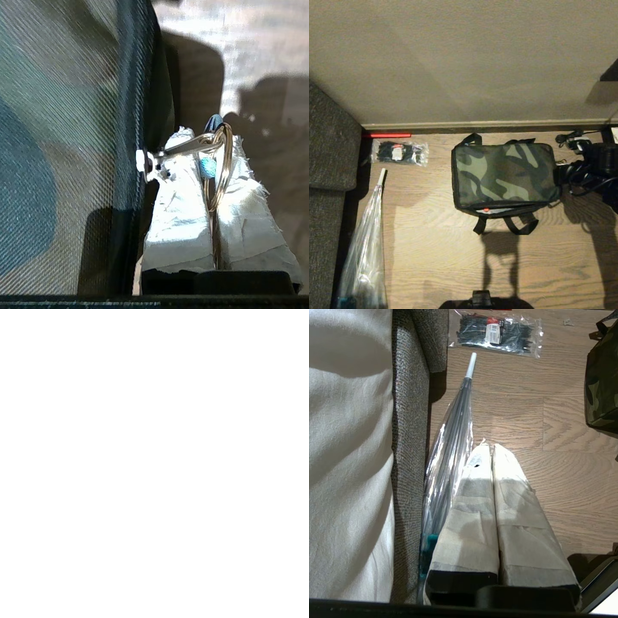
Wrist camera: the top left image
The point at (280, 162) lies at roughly 24.2 centimetres from the camera.
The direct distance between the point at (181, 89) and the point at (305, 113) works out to 11.2 centimetres.
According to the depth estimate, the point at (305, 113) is 23.0 centimetres from the camera.
